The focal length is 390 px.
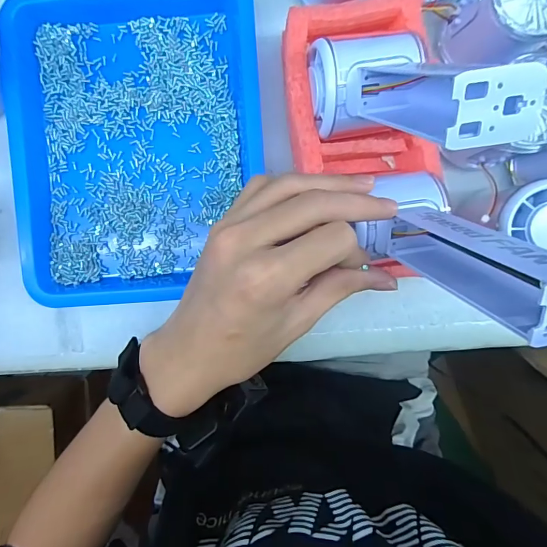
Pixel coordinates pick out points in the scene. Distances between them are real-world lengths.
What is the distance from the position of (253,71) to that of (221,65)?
33 mm

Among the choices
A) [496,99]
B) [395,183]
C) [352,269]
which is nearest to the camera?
[496,99]

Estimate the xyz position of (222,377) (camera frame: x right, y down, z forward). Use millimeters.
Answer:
(-30, 56, 212)

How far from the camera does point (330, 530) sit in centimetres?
27.7

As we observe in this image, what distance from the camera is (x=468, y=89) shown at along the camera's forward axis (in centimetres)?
14.4

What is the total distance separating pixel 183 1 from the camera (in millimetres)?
270

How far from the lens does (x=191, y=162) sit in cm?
28.2

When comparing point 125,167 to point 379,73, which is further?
point 125,167

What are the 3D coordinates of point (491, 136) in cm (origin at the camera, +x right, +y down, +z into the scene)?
(7.7, -5.0, 15.4)

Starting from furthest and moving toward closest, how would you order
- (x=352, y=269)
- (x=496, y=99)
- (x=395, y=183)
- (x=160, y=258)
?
1. (x=160, y=258)
2. (x=395, y=183)
3. (x=352, y=269)
4. (x=496, y=99)

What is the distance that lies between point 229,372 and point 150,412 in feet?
0.19

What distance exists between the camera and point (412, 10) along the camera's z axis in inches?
9.81

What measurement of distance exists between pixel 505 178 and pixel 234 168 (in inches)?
7.69

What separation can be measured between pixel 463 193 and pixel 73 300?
298mm

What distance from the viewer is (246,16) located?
0.26 meters

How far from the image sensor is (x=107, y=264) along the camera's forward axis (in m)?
0.28

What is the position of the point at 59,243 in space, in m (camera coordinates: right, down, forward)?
(-0.163, -0.023, 0.272)

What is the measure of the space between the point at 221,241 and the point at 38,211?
0.537 feet

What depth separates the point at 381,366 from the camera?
0.52 m

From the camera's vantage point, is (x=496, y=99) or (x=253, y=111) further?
(x=253, y=111)

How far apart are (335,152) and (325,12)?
0.09 metres

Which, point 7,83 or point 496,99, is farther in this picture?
point 7,83

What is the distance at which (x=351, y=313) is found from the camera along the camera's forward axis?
311 millimetres
